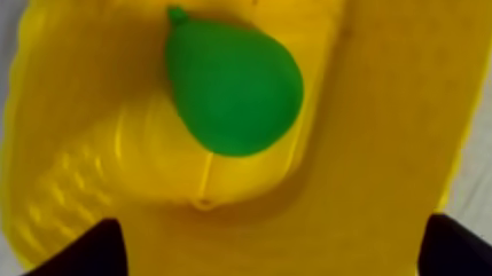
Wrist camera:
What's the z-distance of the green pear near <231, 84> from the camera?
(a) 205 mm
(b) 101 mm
a
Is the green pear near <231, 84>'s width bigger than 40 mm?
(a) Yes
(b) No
a
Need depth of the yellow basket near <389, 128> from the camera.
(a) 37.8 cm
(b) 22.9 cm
b
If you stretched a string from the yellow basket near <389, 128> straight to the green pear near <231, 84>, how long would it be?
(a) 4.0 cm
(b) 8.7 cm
b
